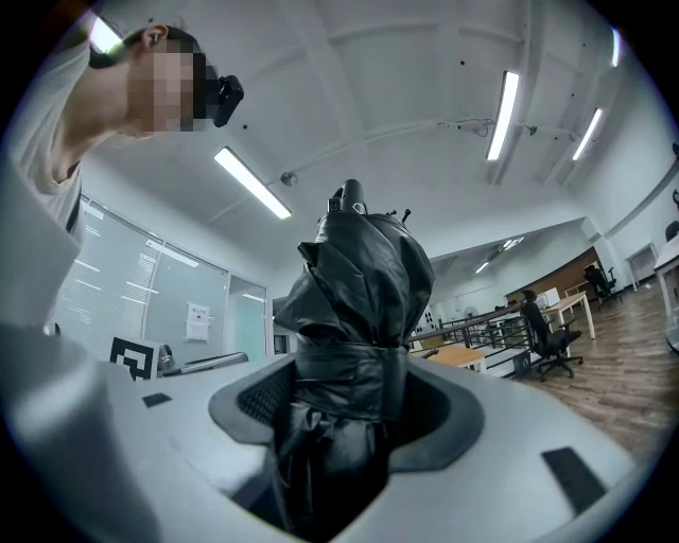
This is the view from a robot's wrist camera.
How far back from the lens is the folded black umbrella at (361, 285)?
0.3 ft
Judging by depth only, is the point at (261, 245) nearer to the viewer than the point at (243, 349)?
nope
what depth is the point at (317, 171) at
8.0 ft
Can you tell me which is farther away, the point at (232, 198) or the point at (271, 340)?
the point at (271, 340)
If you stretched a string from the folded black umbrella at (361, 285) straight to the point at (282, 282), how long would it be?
11.6 ft
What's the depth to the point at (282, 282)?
11.1 ft
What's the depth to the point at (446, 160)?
7.5 ft
